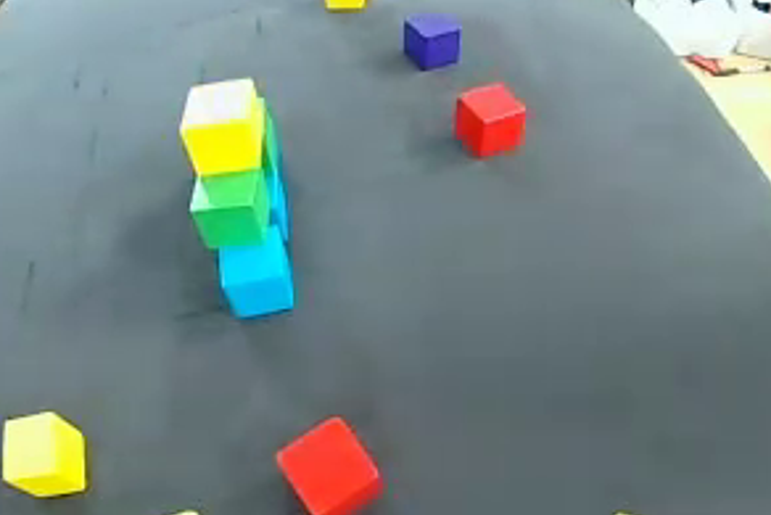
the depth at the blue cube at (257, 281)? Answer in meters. 0.248 meters from the camera.
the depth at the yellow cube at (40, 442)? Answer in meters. 0.205 meters from the camera.
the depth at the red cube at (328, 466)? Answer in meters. 0.205 meters from the camera.
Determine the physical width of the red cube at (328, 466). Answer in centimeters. 2.9 centimeters
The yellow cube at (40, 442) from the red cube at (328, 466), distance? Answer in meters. Just about 0.133 meters.
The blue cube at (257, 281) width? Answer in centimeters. Looks like 3.2 centimeters.
